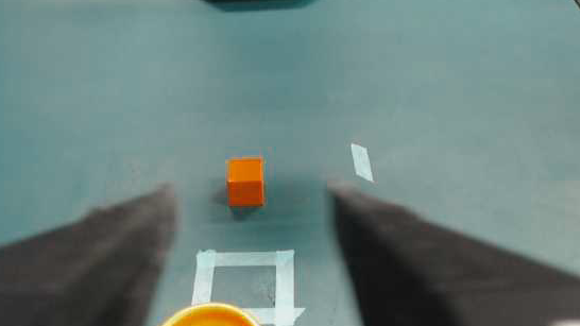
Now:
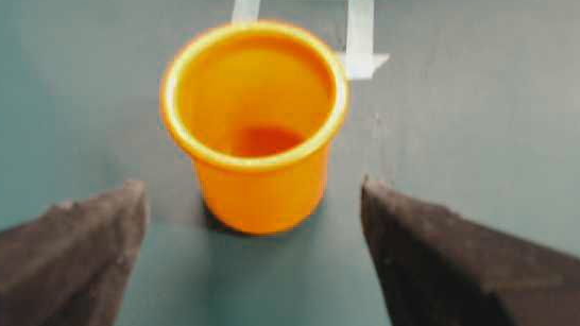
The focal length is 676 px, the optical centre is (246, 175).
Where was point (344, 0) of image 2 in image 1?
[273, 266]
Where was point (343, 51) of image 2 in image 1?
[273, 306]
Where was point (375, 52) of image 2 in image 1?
[295, 305]
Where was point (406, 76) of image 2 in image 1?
[317, 323]
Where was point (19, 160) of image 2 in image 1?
out of view
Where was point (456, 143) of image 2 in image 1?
out of view
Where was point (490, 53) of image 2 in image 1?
hidden
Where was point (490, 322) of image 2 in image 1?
on the gripper
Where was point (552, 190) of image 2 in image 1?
out of view
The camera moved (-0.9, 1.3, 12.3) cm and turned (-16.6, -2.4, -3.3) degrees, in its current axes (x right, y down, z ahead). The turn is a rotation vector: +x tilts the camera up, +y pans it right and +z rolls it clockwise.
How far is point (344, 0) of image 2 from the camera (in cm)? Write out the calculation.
Match in image 1: (273, 266)
Lens distortion: small
Without the rotation = (273, 266) rotated by (16.6, 2.4, 3.3) degrees = (302, 71)
Disparity in y = 71 − 0 = 71 px
Pixels from centre = 71 − 175 = -104 px
Depth = (focal length × move down − pixels from centre × move ahead) ÷ disparity = (676 × 1.3 − (-104) × 12.3) ÷ 71 = (878.8 − (-1279.2)) ÷ 71 = 2158 ÷ 71 = 30.4 cm
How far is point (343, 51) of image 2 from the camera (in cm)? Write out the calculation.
Match in image 1: (273, 306)
Lens distortion: small
Without the rotation = (273, 306) rotated by (16.6, 2.4, 3.3) degrees = (299, 111)
Disparity in y = 111 − 51 = 60 px
Pixels from centre = 111 − 175 = -64 px
Depth = (focal length × move down − pixels from centre × move ahead) ÷ disparity = (676 × 1.3 − (-64) × 12.3) ÷ 60 = (878.8 − (-787.2)) ÷ 60 = 1666 ÷ 60 = 27.8 cm
